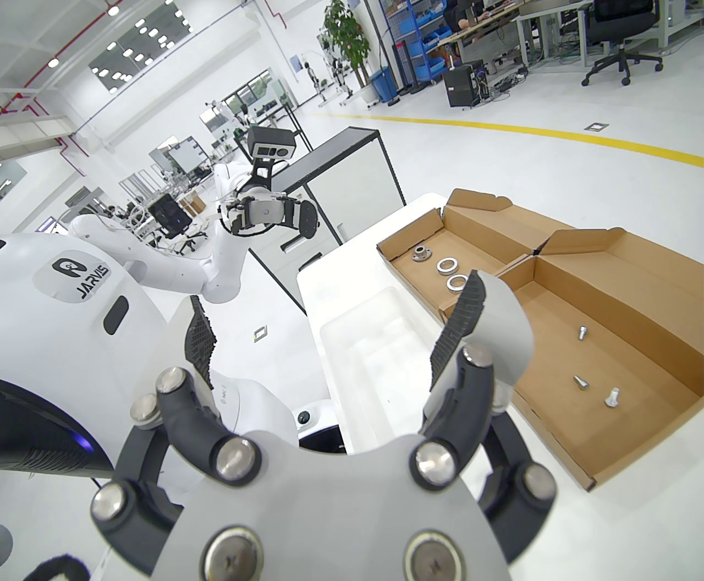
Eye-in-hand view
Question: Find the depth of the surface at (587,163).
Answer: About 166.4 cm.

